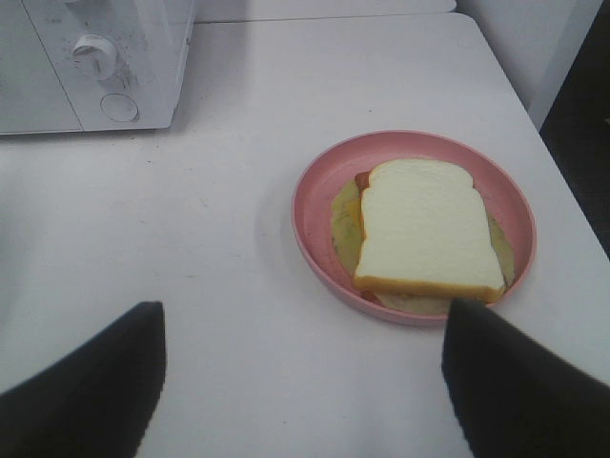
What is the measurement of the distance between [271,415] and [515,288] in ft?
0.675

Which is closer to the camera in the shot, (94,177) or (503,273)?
(503,273)

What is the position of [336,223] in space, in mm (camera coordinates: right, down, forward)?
(29, 12, 430)

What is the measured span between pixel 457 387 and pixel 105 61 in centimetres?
42.1

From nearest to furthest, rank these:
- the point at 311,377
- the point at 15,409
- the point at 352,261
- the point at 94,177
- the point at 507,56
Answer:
the point at 15,409 → the point at 311,377 → the point at 352,261 → the point at 94,177 → the point at 507,56

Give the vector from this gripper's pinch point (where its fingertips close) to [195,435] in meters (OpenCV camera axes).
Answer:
(-0.076, 0.124, 0.211)

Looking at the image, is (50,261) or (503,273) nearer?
(503,273)

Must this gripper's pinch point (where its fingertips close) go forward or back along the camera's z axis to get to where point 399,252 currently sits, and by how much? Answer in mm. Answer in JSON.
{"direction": "forward", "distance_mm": 245}

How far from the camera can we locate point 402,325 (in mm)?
381

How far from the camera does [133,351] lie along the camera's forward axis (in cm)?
9.8

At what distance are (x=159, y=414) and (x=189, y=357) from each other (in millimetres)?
44

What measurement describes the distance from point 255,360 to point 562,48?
0.458m

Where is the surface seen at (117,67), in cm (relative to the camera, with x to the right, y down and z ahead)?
(-17.6, -13.5, 45.2)

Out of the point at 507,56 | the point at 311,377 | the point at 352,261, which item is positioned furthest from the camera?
the point at 507,56

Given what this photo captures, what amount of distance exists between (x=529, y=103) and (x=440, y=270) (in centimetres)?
33.3

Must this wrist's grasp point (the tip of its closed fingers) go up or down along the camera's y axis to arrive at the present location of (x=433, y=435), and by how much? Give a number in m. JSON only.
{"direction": "down", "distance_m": 0.122}

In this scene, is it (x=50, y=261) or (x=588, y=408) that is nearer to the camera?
(x=588, y=408)

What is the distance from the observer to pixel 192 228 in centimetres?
44.8

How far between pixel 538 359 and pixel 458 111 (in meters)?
0.506

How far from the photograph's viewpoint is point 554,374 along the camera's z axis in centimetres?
8.3

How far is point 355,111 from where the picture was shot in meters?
0.555

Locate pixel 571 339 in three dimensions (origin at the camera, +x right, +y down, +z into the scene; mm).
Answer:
(207, 100, 373)

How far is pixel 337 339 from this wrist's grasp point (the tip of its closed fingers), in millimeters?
265

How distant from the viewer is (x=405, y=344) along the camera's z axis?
1.216 ft

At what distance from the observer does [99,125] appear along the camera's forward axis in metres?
0.506

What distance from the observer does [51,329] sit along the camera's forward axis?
38.5cm

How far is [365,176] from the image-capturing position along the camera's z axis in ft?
1.416
